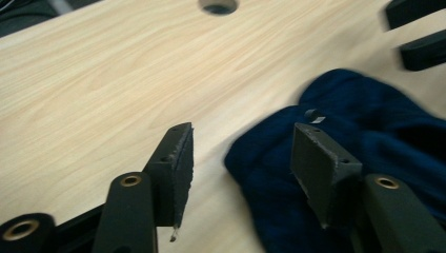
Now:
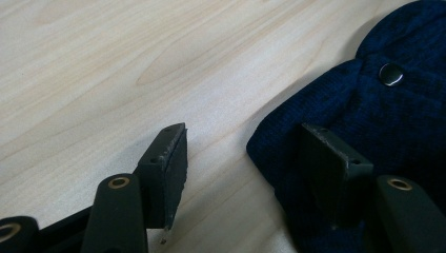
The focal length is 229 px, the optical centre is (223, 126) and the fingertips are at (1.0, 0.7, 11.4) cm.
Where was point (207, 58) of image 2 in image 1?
[196, 110]
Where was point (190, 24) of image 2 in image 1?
[185, 88]
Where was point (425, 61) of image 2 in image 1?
[336, 109]
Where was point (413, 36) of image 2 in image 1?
[330, 92]
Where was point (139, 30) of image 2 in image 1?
[152, 92]
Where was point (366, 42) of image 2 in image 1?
[304, 94]
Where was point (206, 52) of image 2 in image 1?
[195, 105]
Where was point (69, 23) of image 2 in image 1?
[109, 89]
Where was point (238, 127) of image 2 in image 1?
[214, 154]
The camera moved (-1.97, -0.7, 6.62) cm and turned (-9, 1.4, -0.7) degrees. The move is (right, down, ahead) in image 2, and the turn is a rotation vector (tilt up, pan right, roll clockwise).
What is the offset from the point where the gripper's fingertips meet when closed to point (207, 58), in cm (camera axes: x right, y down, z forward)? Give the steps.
Same point in image 1: (196, 110)
Lens distortion: small
Corrected for the turn = (196, 110) rotated by (9, -1.4, 0.7) degrees = (190, 73)
Disparity in x = 190 - 207 = -17 px
Pixels from centre = 190 - 223 = -33 px
Depth = (focal length * move right - pixels from centre * move ahead) / disparity = (229 * (-1.97) - (-33) * 6.62) / (-17) = (-451.13 - (-218.46)) / (-17) = -232.67 / (-17) = 13.7 cm
Right of the camera = (x - centre x) * depth / focal length = (207 - 223) * 13.7 / 229 = -1.0 cm
Down from the camera = (y - centre y) * depth / focal length = (58 - 126) * 13.7 / 229 = -4.1 cm
Offset = (right, down, depth) - fingertips = (-1.0, -4.1, 13.7) - (1.0, 0.7, 11.4) = (-2.0, -4.8, 2.3) cm
Between the fingers? no
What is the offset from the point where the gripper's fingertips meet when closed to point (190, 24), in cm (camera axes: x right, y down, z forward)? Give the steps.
Same point in image 1: (185, 88)
Lens distortion: small
Corrected for the turn = (185, 88) rotated by (9, -1.4, 0.7) degrees = (178, 49)
Disparity in y = 49 - 24 = 25 px
Pixels from centre = 49 - 126 = -77 px
Depth = (focal length * move down - pixels from centre * move ahead) / disparity = (229 * (-0.7) - (-77) * 6.62) / 25 = (-160.3 - (-509.74)) / 25 = 349.44 / 25 = 14.0 cm
Right of the camera = (x - centre x) * depth / focal length = (190 - 223) * 14.0 / 229 = -2.0 cm
Down from the camera = (y - centre y) * depth / focal length = (24 - 126) * 14.0 / 229 = -6.2 cm
Offset = (right, down, depth) - fingertips = (-2.0, -6.2, 14.0) - (1.0, 0.7, 11.4) = (-3.0, -6.9, 2.6) cm
Between the fingers? no
